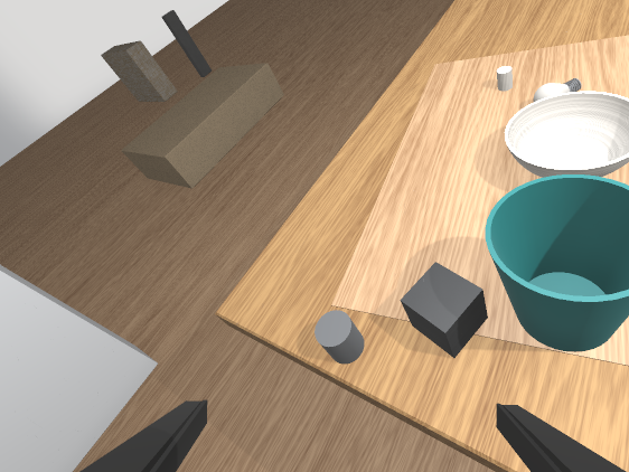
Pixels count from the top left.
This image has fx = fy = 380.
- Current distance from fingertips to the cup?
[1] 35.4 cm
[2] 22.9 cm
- 2
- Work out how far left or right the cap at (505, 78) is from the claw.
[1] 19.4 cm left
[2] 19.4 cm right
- 2
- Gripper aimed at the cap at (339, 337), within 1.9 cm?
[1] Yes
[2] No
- 2
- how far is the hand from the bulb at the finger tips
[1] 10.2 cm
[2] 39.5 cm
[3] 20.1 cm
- 2
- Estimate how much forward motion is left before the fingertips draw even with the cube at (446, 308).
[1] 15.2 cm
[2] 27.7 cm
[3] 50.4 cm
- 1
